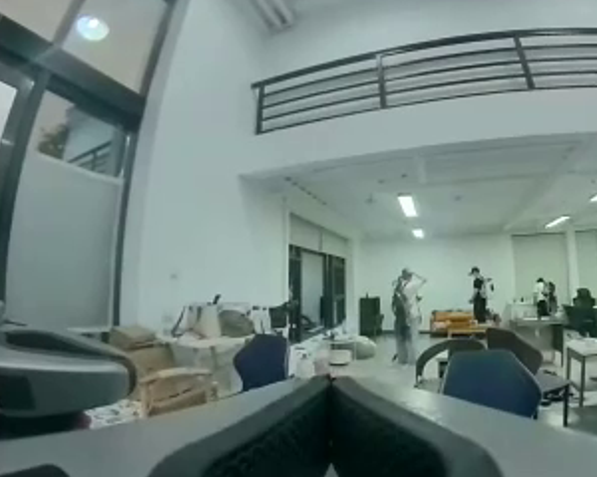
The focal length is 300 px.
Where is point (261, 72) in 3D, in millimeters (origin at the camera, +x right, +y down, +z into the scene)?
(-612, -2589, 4322)

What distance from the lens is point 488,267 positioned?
249.16 inches

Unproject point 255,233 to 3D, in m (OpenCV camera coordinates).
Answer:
(-0.601, -0.067, 4.204)

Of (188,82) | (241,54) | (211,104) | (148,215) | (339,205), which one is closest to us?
(148,215)

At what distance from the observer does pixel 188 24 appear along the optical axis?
3015 mm

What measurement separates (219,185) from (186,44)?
1.725 meters

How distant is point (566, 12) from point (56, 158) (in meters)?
6.165

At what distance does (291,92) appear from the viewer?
3907 mm

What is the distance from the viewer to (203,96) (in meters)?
3.308

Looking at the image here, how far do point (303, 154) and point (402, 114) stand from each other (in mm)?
1233

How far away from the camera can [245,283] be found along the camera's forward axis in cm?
394.1

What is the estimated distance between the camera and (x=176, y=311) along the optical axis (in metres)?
2.897

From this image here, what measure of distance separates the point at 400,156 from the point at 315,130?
106.3cm

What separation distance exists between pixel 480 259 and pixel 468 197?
2.205 metres

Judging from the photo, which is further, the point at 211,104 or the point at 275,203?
the point at 275,203

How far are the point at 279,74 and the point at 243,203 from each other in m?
2.024

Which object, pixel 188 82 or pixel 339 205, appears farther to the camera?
pixel 339 205

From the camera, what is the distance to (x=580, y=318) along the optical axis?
15.095 feet

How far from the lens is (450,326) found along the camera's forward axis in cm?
660.7

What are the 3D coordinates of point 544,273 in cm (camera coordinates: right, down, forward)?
(578.8, 89.8, 579.8)

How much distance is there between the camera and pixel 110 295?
2.653m

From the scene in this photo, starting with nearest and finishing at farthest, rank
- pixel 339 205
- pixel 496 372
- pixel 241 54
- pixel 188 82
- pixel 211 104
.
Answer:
pixel 496 372 → pixel 188 82 → pixel 211 104 → pixel 241 54 → pixel 339 205

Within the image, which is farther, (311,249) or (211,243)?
(311,249)
